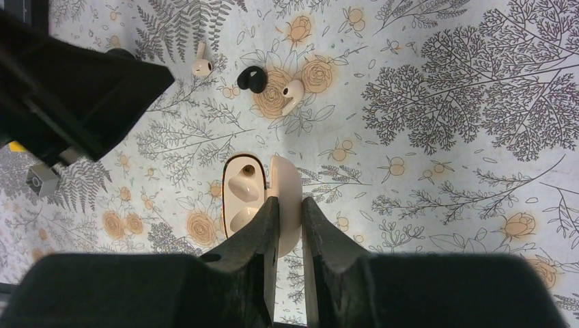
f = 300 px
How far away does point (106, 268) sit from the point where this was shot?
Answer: 33 millimeters
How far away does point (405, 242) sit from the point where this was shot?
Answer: 244 millimeters
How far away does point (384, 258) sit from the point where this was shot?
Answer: 34 millimeters
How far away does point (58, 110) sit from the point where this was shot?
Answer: 151 millimeters
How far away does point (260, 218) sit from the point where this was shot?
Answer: 111 millimeters
